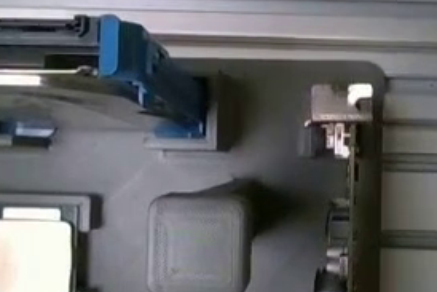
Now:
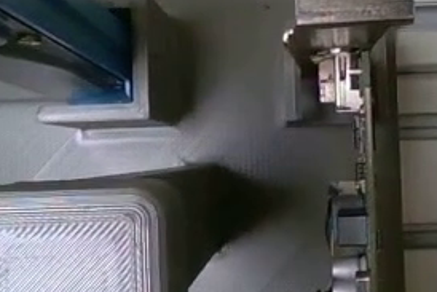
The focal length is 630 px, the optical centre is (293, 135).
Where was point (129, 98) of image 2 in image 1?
[202, 134]
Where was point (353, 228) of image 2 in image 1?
[341, 228]
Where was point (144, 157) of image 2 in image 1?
[205, 171]
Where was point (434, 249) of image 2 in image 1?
[402, 248]
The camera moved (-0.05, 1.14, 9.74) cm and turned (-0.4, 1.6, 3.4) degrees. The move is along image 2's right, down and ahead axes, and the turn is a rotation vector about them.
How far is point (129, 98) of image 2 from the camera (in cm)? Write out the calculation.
In image 1: (202, 134)
Lens distortion: small
Without the rotation = (202, 134) rotated by (0.4, -1.6, -3.4) degrees = (184, 136)
Shift in x = 184 - 129 = 55 px
Pixels from centre = 184 - 293 = -109 px
Depth = (focal length * move right - pixels from centre * move ahead) / shift = (630 * (-0.05) - (-109) * 9.74) / 55 = (-31.5 - (-1061.66)) / 55 = 1030.16 / 55 = 18.7 cm
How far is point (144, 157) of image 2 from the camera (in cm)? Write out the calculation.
In image 1: (205, 171)
Lens distortion: small
Without the rotation = (205, 171) rotated by (0.4, -1.6, -3.4) degrees = (189, 172)
Shift in x = 189 - 144 = 45 px
Pixels from centre = 189 - 293 = -104 px
Depth = (focal length * move right - pixels from centre * move ahead) / shift = (630 * (-0.05) - (-104) * 9.74) / 45 = (-31.5 - (-1012.96)) / 45 = 981.46 / 45 = 21.8 cm
